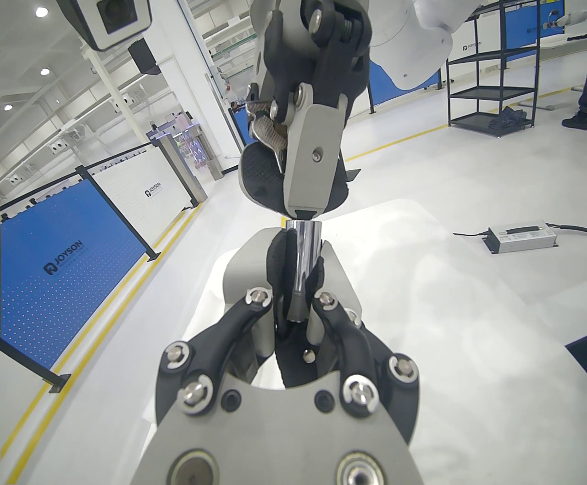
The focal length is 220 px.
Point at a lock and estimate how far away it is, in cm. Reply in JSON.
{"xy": [301, 262], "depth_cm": 10.3}
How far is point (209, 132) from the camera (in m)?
4.60
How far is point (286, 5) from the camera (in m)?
0.08
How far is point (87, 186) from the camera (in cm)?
205.0
